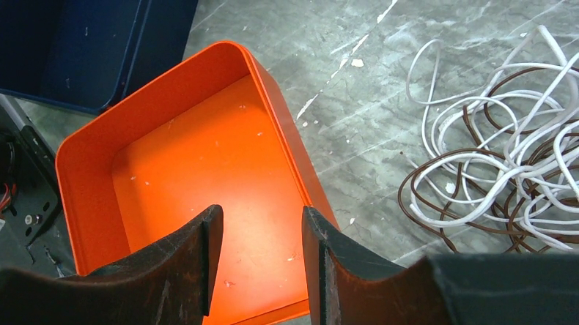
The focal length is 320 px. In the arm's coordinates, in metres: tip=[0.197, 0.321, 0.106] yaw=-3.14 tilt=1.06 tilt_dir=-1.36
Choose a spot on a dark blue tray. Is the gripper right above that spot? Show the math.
Dark blue tray: at (75, 51)
Spot straight below the gripper: (310, 217)
Error right in the picture ≈ -0.257 m
Error up in the picture ≈ 0.179 m
Picture right, in the arm's axes = (cos(yaw), sin(yaw)) = (cos(-3.14), sin(-3.14)) = (-1.000, -0.002)
Picture up, in the arm's axes = (-sin(yaw), cos(yaw)) = (0.002, -1.000)
Move = error right × picture right + error up × picture up = -0.257 × (-1.000, -0.002) + 0.179 × (0.002, -1.000) = (0.257, -0.178) m
Goal = tip + move = (0.197, 0.321) + (0.257, -0.178) = (0.454, 0.143) m
Distance to move = √(0.257² + (-0.178)²) = 0.313 m
Lined up (within 0.02 m)? 0.313 ≥ 0.02, so no
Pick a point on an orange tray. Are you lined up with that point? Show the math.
Orange tray: at (193, 146)
Spot straight below the gripper: (310, 217)
Error right in the picture ≈ -0.103 m
Error up in the picture ≈ 0.062 m
Picture right, in the arm's axes = (cos(yaw), sin(yaw)) = (cos(-3.14), sin(-3.14)) = (-1.000, -0.002)
Picture up, in the arm's axes = (-sin(yaw), cos(yaw)) = (0.002, -1.000)
Move = error right × picture right + error up × picture up = -0.103 × (-1.000, -0.002) + 0.062 × (0.002, -1.000) = (0.103, -0.062) m
Goal = tip + move = (0.197, 0.321) + (0.103, -0.062) = (0.300, 0.259) m
Distance to move = √(0.103² + (-0.062)²) = 0.120 m
Lined up (within 0.02 m)? 0.120 ≥ 0.02, so no
